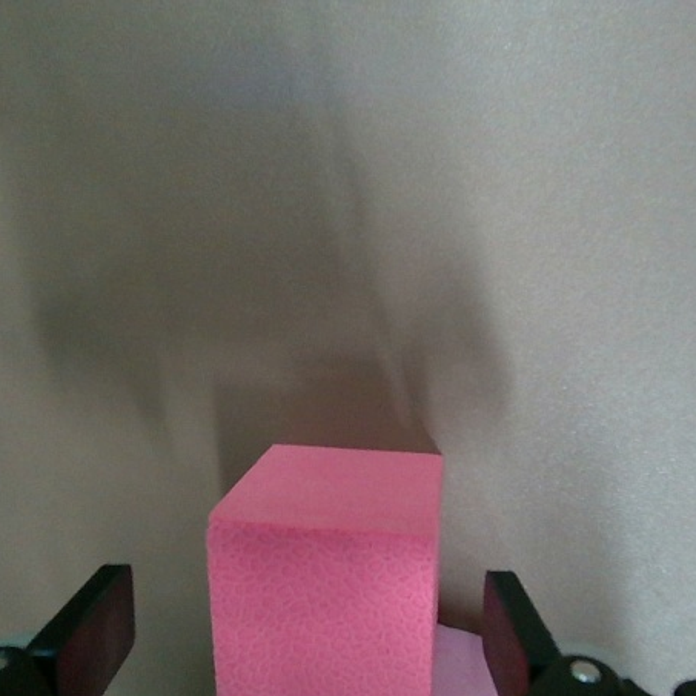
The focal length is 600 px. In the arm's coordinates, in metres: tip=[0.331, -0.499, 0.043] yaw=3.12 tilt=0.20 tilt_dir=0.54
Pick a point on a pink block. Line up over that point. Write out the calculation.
Pink block: pixel (323, 538)
Where the gripper would land: (309, 600)
Gap right in the picture ≈ 0.007 m
Gap up in the picture ≈ 0.022 m
Picture right, in the arm's axes = (cos(yaw), sin(yaw)) = (cos(3.12), sin(3.12)) = (-1.000, 0.022)
Picture up, in the arm's axes = (-sin(yaw), cos(yaw)) = (-0.022, -1.000)
Move = gap right × picture right + gap up × picture up = 0.007 × (-1.000, 0.022) + 0.022 × (-0.022, -1.000) = (-0.007, -0.022) m
Goal = tip + move = (0.331, -0.499) + (-0.007, -0.022) = (0.324, -0.521) m
Distance to move = √((-0.007)² + (-0.022)²) = 0.023 m
Lined up to begin with (within 0.02 m)? 0.023 ≥ 0.02, so no
